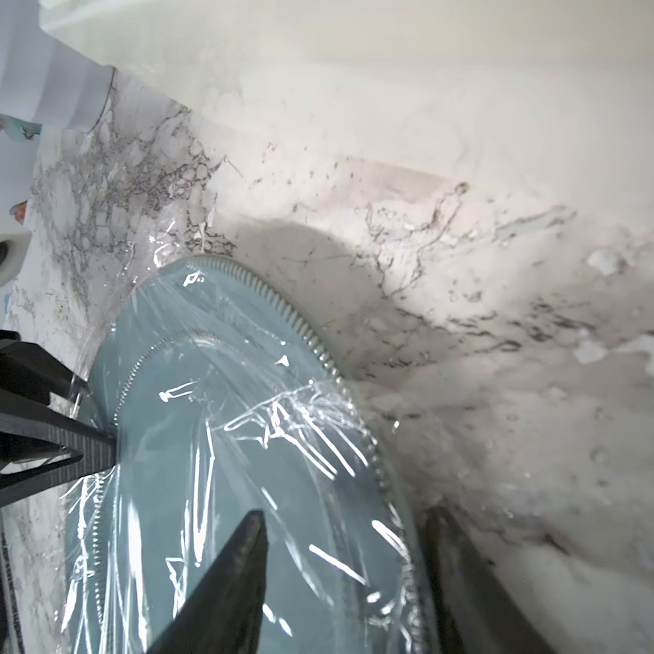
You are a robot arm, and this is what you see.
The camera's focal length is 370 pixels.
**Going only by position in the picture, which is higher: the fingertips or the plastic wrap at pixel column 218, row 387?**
The plastic wrap at pixel column 218, row 387

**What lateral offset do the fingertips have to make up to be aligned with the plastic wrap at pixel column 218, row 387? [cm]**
Left: 4.8 cm

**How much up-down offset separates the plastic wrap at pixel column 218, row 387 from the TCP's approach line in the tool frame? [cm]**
Up: 0.1 cm

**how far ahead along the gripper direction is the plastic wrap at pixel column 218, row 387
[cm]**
5.8 cm

